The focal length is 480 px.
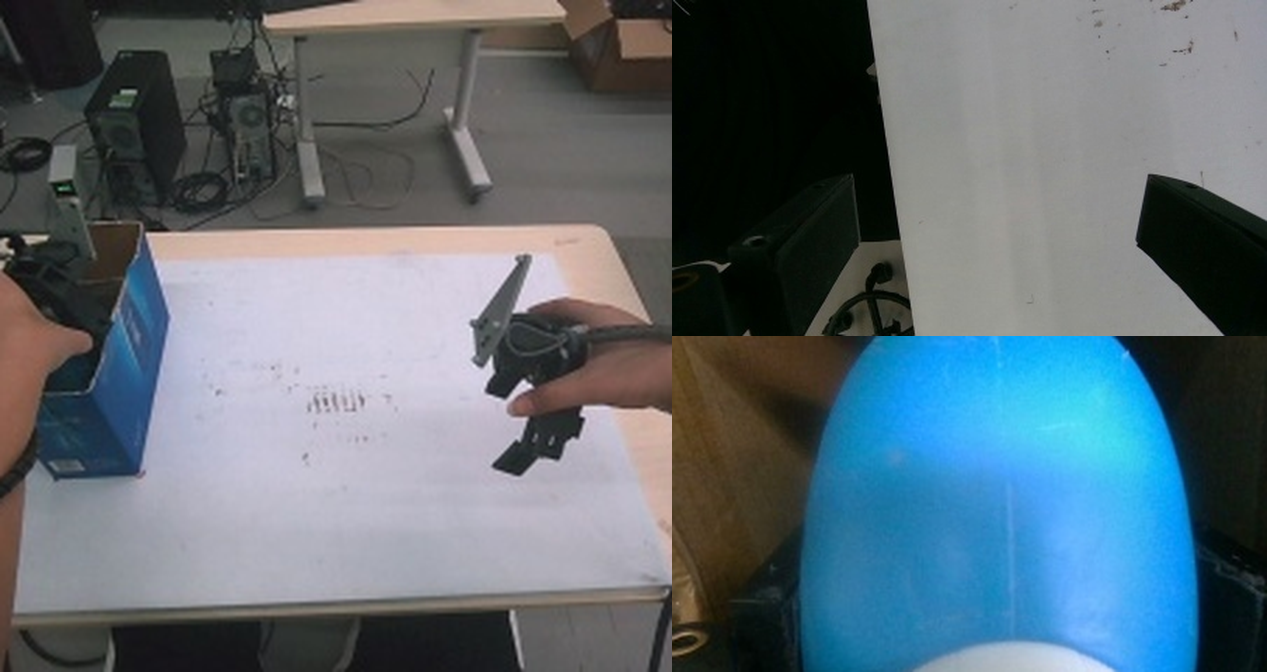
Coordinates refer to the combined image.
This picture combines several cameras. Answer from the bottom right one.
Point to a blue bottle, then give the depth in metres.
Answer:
[996,496], 0.065 metres

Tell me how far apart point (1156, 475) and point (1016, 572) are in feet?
0.087

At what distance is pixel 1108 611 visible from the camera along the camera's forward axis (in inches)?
2.58

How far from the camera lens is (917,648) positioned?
6.4 cm

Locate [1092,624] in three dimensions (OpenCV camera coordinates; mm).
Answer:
(17, 17, 65)

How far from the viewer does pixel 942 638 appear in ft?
0.210

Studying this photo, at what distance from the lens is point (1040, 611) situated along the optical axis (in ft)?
0.209

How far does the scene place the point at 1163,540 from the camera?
7.0 cm

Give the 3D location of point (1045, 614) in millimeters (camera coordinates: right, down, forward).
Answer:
(10, 15, 64)

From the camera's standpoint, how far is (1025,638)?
64 millimetres

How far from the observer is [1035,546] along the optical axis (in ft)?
0.211

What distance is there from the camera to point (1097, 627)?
0.065 metres
